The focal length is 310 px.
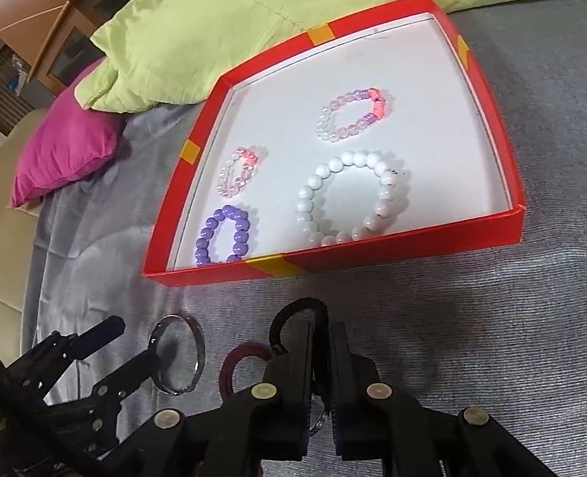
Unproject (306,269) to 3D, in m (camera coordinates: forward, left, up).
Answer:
(0.172, -0.007, -0.017)

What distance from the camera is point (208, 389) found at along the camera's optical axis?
182mm

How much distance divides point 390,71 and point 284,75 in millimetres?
133

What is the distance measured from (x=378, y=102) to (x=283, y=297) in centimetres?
14.9

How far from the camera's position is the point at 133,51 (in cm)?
38.0

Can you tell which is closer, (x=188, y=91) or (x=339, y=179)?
(x=339, y=179)

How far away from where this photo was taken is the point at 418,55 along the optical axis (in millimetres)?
215

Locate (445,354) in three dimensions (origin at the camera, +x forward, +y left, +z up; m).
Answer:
(0.119, -0.066, -0.051)

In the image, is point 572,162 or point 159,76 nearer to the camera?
point 572,162

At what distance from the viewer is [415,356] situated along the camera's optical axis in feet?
0.414

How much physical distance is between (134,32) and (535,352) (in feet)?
2.000

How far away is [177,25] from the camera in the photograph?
335mm

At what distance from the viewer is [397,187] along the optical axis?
168mm

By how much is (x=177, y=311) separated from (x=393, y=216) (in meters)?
0.179

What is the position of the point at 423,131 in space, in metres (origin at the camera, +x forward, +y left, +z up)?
(0.176, -0.080, 0.068)

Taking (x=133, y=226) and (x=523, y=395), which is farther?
(x=133, y=226)

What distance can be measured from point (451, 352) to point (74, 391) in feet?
1.435

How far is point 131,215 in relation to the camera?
15.17 inches

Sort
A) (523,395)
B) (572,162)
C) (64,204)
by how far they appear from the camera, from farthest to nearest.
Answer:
(64,204)
(572,162)
(523,395)

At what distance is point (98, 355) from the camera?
0.287 m

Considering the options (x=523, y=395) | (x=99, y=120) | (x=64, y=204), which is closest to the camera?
(x=523, y=395)

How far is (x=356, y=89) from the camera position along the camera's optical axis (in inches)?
9.17

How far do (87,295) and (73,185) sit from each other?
38.5cm
